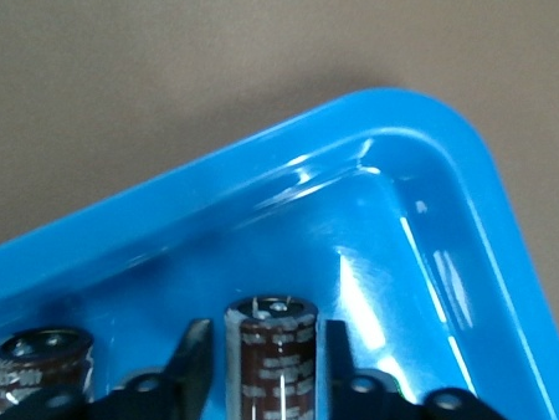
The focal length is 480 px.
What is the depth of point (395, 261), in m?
0.169
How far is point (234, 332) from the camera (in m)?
0.139
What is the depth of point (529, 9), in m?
0.176
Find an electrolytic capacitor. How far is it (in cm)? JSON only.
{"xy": [271, 398], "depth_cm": 13.6}
